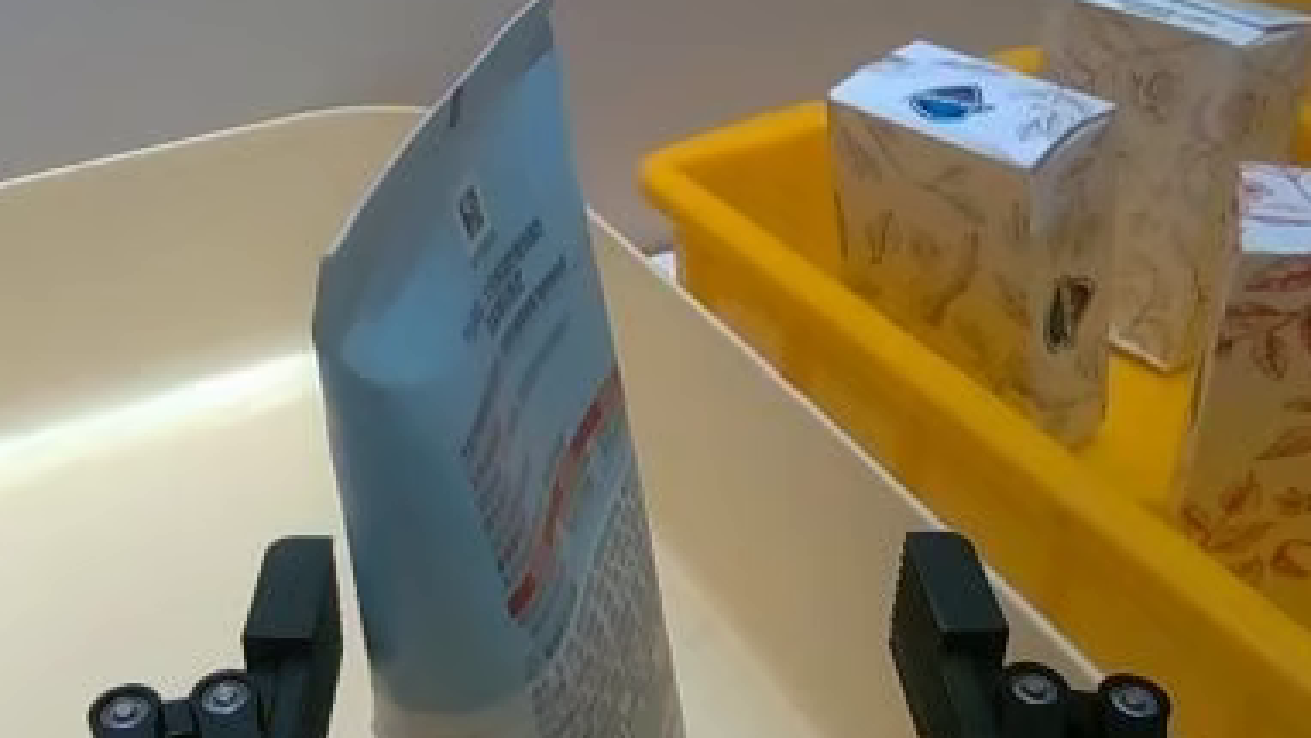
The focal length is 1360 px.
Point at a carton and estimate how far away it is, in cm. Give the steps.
Position in the image: (976, 173)
Endpoints: (840, 235), (1107, 246)
Apparent size = √((1107 − 840)² + (246 − 235)²) = 267 px
Real size ≈ 6.5 cm
Depth = focal length × real size ÷ apparent size = 1360 × 6.5 ÷ 267 = 33.1 cm
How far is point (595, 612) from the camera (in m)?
0.176
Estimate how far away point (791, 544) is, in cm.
27.7
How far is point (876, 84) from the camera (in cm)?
32.7
